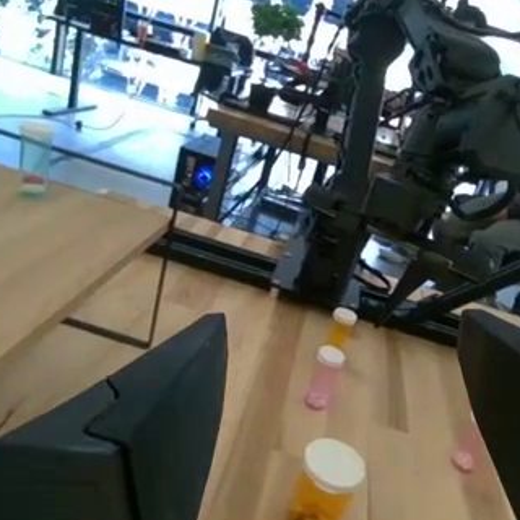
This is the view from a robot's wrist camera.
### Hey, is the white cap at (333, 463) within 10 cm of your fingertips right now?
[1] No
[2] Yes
1

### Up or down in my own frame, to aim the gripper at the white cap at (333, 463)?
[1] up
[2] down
2

